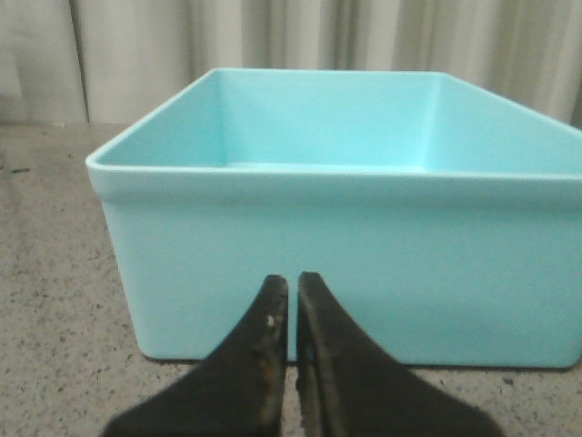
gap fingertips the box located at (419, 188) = 8.9 centimeters
